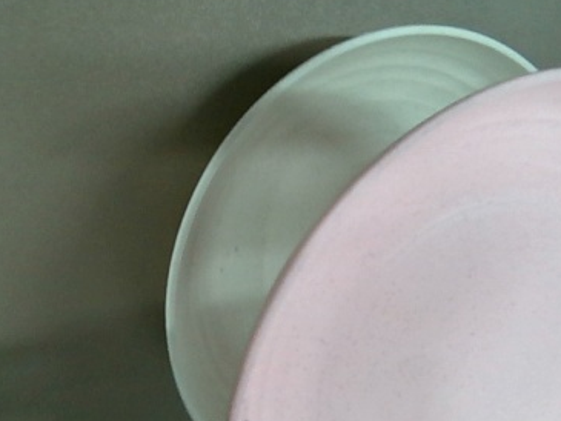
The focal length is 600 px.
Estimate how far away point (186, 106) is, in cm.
20.8
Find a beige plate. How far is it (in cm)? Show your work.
Position in the image: (262, 237)
Endpoints: (167, 342), (448, 27)
Span in the image = √((448 - 167)² + (342 - 27)²) = 422 px
Physical span ≈ 15.1 cm
Depth = focal length × physical span / span in the image = 600 × 15.1 / 422 = 21.5 cm
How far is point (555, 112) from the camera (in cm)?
14.8
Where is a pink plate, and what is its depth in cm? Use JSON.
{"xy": [507, 346], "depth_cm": 18.2}
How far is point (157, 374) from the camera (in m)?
0.236
